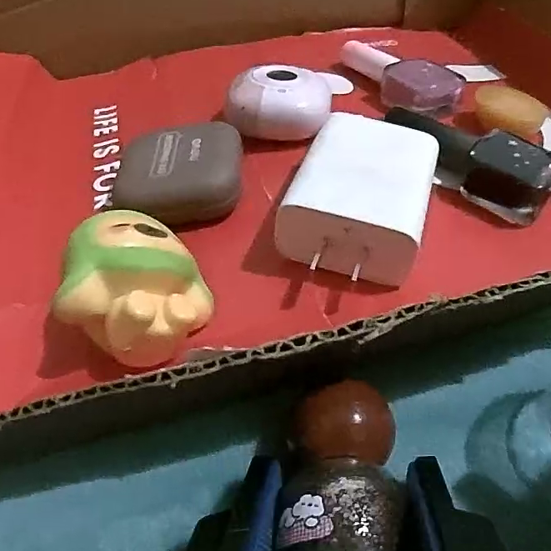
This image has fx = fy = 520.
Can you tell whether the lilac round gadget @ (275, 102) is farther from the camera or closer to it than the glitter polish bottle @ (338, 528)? Farther.
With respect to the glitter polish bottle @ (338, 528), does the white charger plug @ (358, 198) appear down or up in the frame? Up.
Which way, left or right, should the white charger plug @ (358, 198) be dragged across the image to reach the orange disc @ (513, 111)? Right.
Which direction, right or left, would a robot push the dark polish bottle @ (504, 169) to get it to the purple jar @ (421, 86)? Left.
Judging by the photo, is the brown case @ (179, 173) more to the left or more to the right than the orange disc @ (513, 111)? Left.
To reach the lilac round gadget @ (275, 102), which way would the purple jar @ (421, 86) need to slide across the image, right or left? Left.
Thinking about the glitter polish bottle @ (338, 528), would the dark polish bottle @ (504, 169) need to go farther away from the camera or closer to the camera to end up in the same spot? Closer.
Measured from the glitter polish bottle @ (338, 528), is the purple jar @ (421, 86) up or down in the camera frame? Up.
